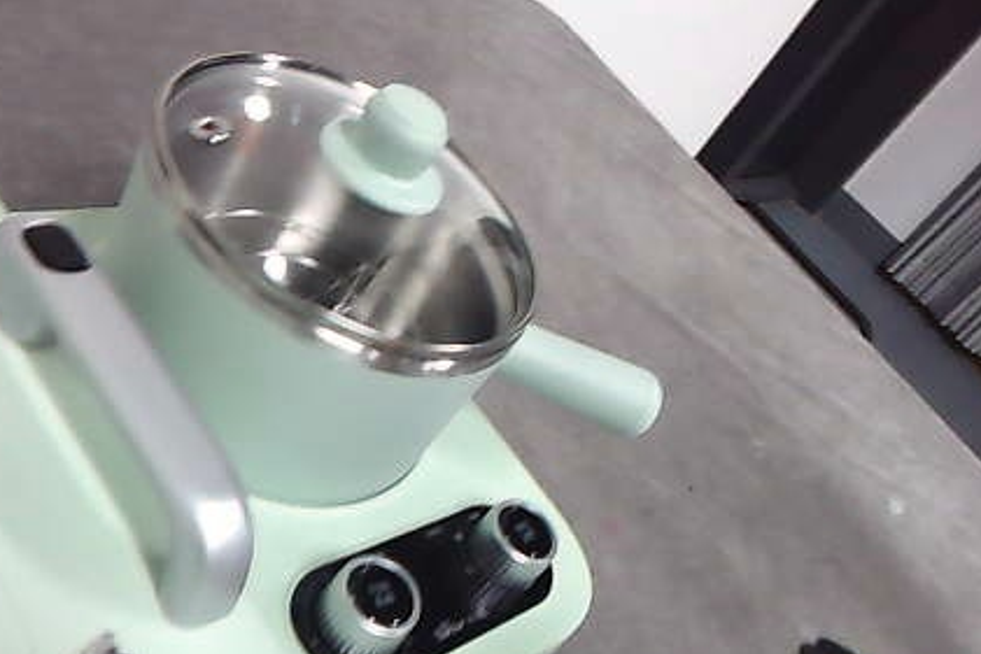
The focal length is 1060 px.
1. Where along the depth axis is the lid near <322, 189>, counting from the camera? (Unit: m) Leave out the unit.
0.388
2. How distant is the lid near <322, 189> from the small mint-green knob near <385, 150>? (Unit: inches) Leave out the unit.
1.2
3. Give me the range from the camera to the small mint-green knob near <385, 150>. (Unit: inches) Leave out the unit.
14.7
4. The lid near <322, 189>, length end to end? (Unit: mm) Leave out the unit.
155
